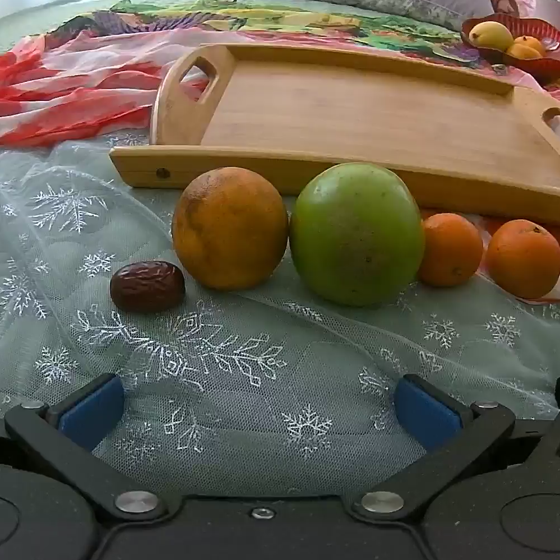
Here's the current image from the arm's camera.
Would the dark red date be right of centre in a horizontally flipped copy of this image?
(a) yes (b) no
(a) yes
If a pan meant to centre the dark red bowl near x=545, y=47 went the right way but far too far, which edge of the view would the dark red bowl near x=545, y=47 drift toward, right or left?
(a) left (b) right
(a) left
